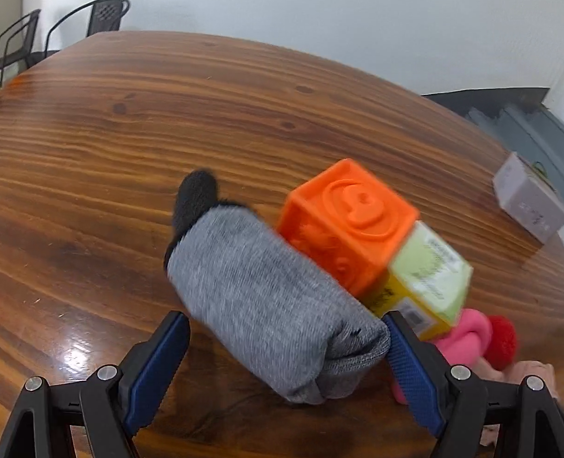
Tell me how far into the scene point [216, 455] sits, measured from the camera.
A. 90 mm B. 63 mm C. 44 mm
Answer:
A
Check whether the distance from the camera to point [138, 346] exceeds 37 mm.
A. Yes B. No
Answer:
A
Point [221, 282] or point [490, 415], farther from camera?
A. point [221, 282] B. point [490, 415]
Answer:
A
